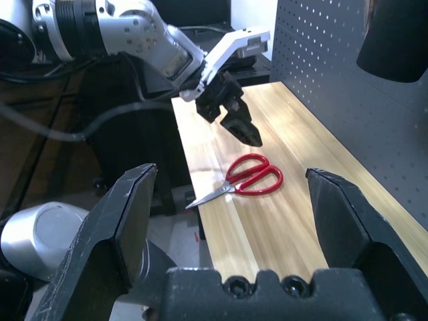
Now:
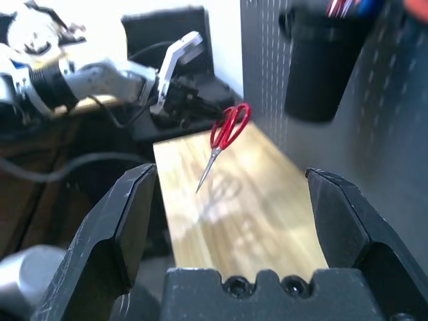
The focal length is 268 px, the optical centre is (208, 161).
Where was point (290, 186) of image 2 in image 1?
[327, 155]
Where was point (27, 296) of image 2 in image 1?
[44, 257]
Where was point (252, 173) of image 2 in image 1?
[283, 137]
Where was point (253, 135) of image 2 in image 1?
[282, 95]
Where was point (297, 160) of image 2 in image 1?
[335, 126]
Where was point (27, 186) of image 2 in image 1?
[29, 134]
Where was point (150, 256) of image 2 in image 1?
[157, 214]
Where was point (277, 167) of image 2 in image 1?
[311, 132]
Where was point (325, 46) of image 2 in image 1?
out of view
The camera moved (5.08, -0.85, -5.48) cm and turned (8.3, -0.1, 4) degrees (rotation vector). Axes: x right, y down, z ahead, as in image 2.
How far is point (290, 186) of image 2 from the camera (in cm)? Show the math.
Match in image 1: (327, 155)
Lens distortion: small
With the camera's turn undone = (327, 155) rotated by (-8.3, 0.1, -4) degrees = (329, 186)
Disparity in x = 329 - 290 = 39 px
Pixels from centre = 329 - 208 = 121 px
Depth = (focal length * move right - pixels from centre * move ahead) / disparity = (268 * 5.08 - 121 * (-5.48)) / 39 = (1361.44 - (-663.08)) / 39 = 2024.52 / 39 = 51.9 cm
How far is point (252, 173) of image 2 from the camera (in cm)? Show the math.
Match in image 1: (283, 137)
Lens distortion: small
With the camera's turn undone = (283, 137) rotated by (-8.3, 0.1, -4) degrees = (283, 171)
Disparity in x = 283 - 252 = 31 px
Pixels from centre = 283 - 208 = 75 px
Depth = (focal length * move right - pixels from centre * move ahead) / disparity = (268 * 5.08 - 75 * (-5.48)) / 31 = (1361.44 - (-411)) / 31 = 1772.44 / 31 = 57.2 cm
